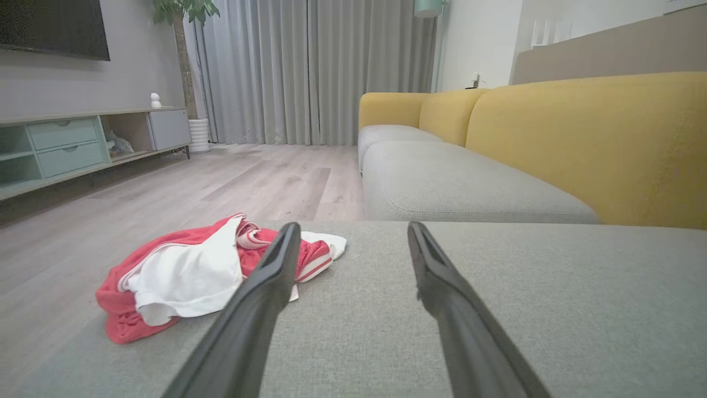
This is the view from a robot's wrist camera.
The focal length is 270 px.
(1) From this vantage point, how far off is the garment located at (188, 271)? Answer in a sentence.
Solution: It's 0.26m away.
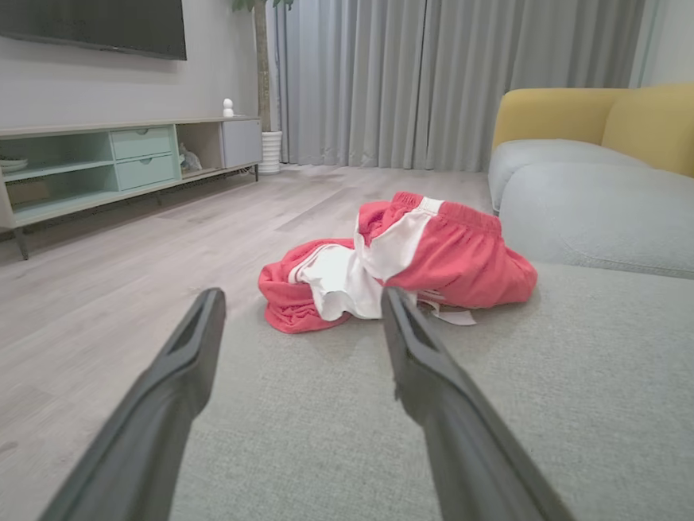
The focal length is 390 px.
(2) From this vantage point, how far off is the surface at (300, 37)? Answer in a sentence.
Solution: It's 3.72m away.
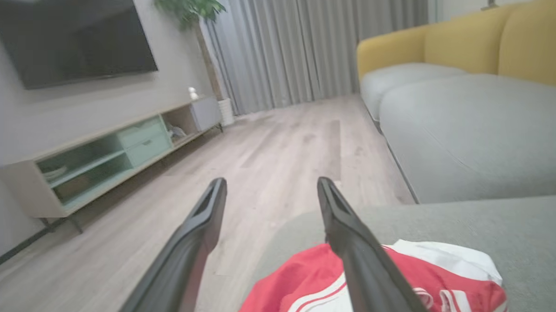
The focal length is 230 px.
(3) From this vantage point, how far off is the potted plant located at (193, 4)? Answer in a sentence.
Solution: It's 2.68m away.
